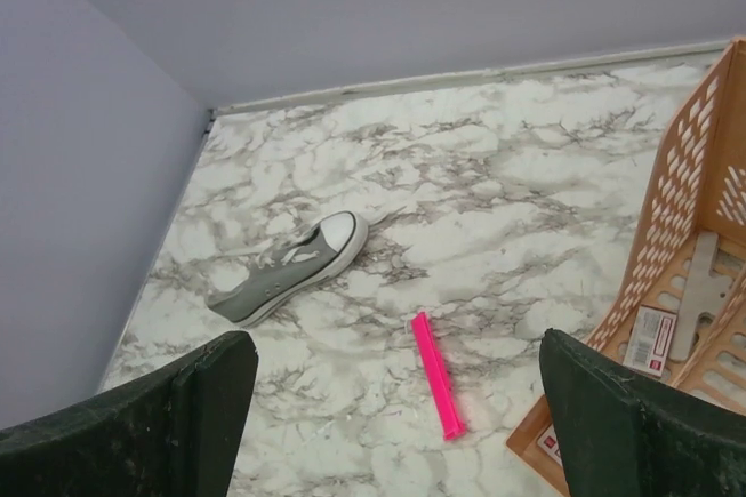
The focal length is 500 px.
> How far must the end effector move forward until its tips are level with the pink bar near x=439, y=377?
20.4 centimetres.
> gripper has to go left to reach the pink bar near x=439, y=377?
No.
